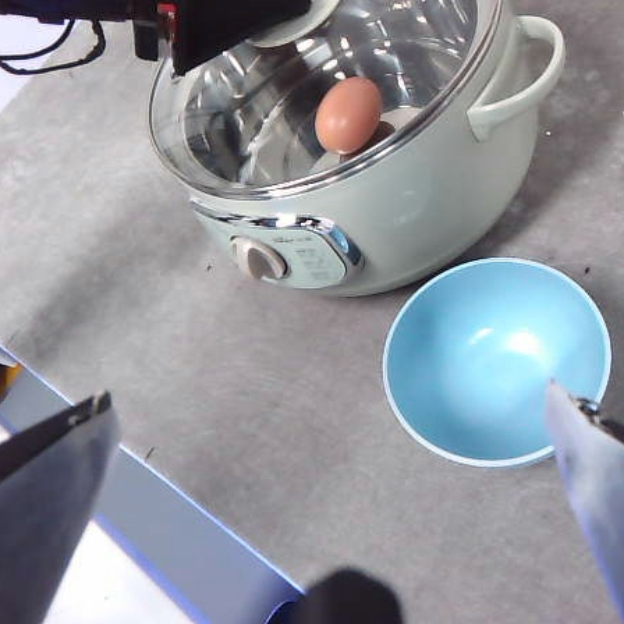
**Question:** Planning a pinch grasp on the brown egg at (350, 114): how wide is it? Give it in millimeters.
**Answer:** From the image, the width of the brown egg at (350, 114) is estimated at 43 mm.

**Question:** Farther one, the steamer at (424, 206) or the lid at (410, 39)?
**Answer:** Given the steamer at (424, 206) and the lid at (410, 39), the farther one from the lens is the lid.

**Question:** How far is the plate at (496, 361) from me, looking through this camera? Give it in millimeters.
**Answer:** The plate at (496, 361) has a depth from the camera of 378 mm.

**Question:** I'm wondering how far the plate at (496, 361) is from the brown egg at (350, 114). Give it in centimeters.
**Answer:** The distance of the brown egg at (350, 114) from the plate at (496, 361) is about 19.1 cm.

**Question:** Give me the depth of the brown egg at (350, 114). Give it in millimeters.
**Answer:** In camera coordinates, the brown egg at (350, 114) has a depth of 429 mm.

